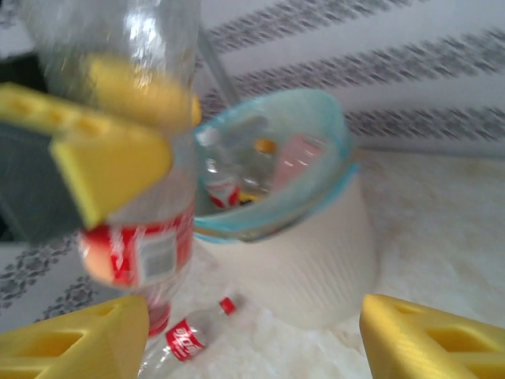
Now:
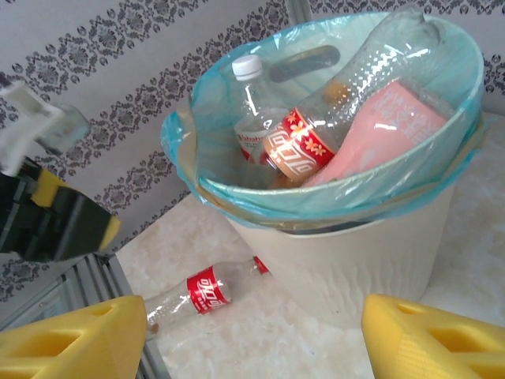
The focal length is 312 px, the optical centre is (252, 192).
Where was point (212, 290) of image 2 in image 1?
[188, 337]
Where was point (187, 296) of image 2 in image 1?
[167, 348]
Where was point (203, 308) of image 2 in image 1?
[182, 355]
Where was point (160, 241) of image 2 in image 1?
hidden
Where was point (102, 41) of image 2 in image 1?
hidden
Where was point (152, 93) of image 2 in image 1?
hidden
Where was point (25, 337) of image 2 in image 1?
on the gripper
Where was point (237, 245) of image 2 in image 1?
[208, 296]
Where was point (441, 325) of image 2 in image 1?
on the gripper
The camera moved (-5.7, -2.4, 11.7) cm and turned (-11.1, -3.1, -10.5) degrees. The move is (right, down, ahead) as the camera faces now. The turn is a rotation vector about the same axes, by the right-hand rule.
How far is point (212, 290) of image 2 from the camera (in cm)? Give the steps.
In image 1: (188, 337)
Lens distortion: small
Without the rotation = (188, 337) rotated by (11.1, 3.1, 10.5) degrees = (191, 257)
Disparity in y = 257 - 290 = -33 px
Pixels from centre = 257 - 192 = 65 px
Depth = (focal length · move down - pixels from centre · move ahead) / disparity = (312 · (-2.4) - 65 · 11.7) / (-33) = (-748.8 - 760.5) / (-33) = -1509.3 / (-33) = 45.7 cm
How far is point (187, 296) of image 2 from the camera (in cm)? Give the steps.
In image 1: (167, 348)
Lens distortion: small
Without the rotation = (167, 348) rotated by (11.1, 3.1, 10.5) degrees = (170, 262)
Disparity in y = 262 - 296 = -34 px
Pixels from centre = 262 - 192 = 70 px
Depth = (focal length · move down - pixels from centre · move ahead) / disparity = (312 · (-2.4) - 70 · 11.7) / (-34) = (-748.8 - 819) / (-34) = -1567.8 / (-34) = 46.1 cm
